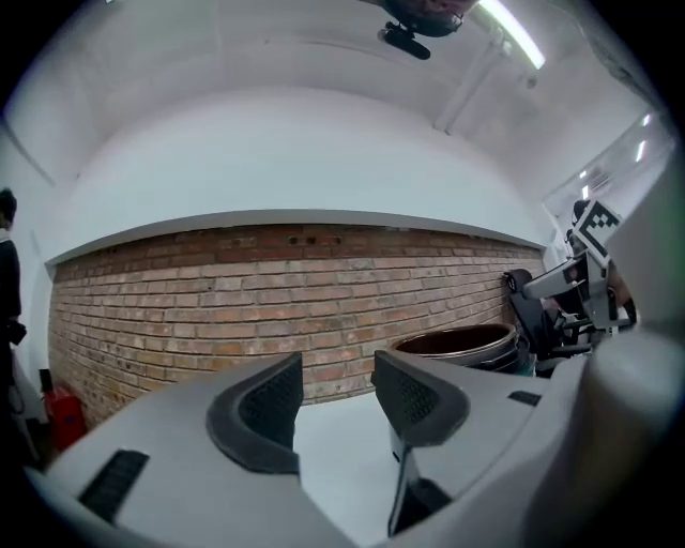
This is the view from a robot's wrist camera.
the point at (463, 256) distance from lens (inches): 33.2
which farther the point at (334, 278) or the point at (383, 127): point at (383, 127)
the point at (265, 196) depth (from camera) (inches): 21.4
farther from lens, the point at (366, 135) or the point at (204, 317): point at (366, 135)
distance from camera to the point at (221, 329) (inches): 19.7
point-to-point distance the point at (383, 127)–the point at (221, 329) (inches): 59.2
measured distance the point at (204, 317) to the point at (366, 135) (inches): 49.3
distance between the point at (463, 256) and the point at (334, 278) (inches): 32.2
